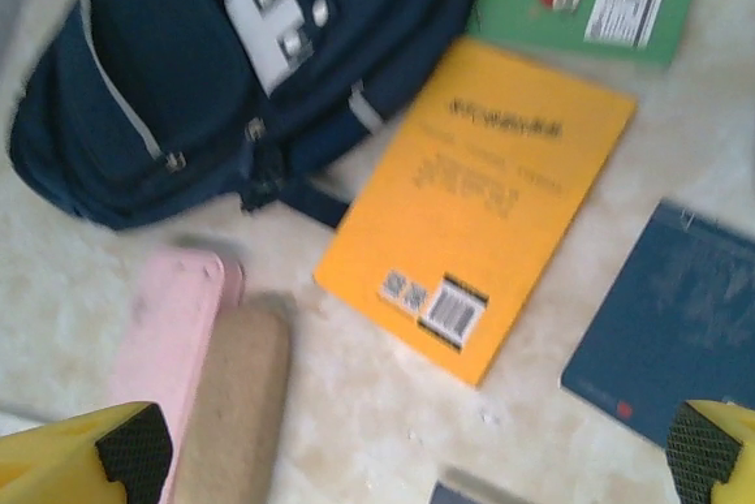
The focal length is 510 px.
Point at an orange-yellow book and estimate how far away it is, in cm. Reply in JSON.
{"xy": [482, 196], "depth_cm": 34.2}
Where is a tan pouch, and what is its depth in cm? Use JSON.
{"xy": [234, 417], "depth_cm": 34.4}
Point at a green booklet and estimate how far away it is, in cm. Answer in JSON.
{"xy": [586, 0], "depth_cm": 35.1}
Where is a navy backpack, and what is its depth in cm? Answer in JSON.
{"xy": [247, 59], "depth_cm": 41.9}
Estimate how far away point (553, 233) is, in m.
0.32
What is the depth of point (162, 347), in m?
0.39
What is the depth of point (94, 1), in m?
0.48
